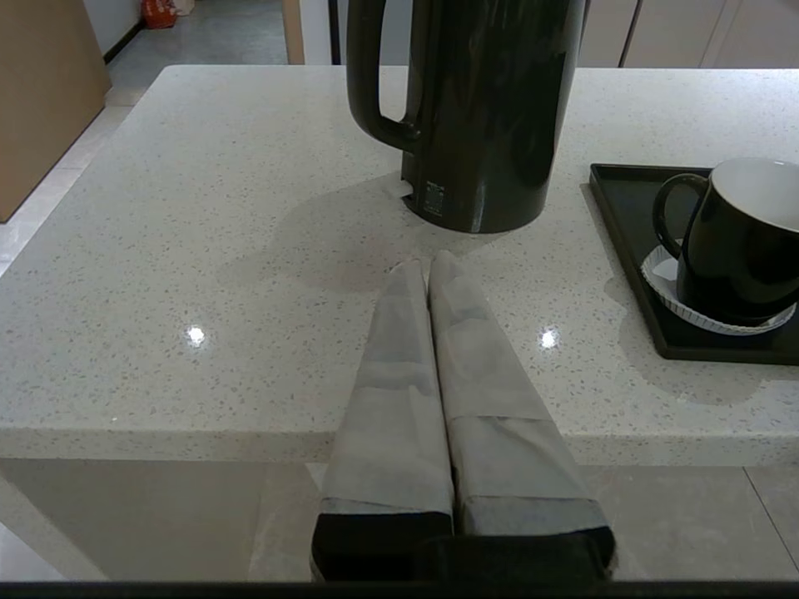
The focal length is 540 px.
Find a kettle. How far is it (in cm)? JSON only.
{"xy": [484, 108], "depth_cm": 41.2}
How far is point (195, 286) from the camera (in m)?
0.430
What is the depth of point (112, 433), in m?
0.338
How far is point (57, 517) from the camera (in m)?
0.432
